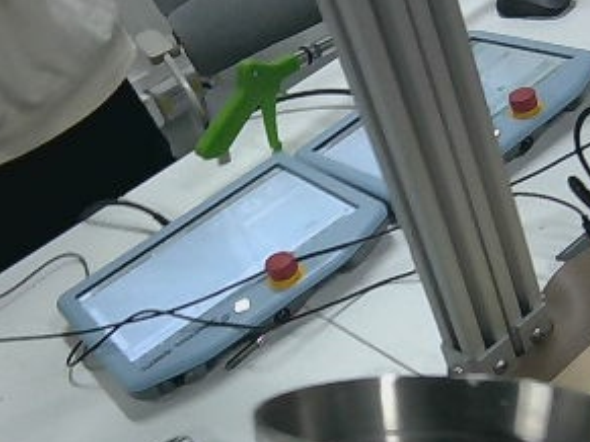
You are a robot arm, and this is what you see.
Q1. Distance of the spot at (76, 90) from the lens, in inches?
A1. That's 51.5 in.

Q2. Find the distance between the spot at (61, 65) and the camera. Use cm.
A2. Estimated at 128.2 cm.

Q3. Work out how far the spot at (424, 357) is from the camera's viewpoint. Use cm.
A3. About 75.8 cm from the camera.

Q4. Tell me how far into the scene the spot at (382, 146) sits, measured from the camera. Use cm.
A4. Close to 48.3 cm.

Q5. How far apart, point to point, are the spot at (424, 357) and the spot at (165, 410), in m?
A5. My estimate is 0.231 m.

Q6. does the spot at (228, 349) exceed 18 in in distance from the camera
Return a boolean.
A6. true

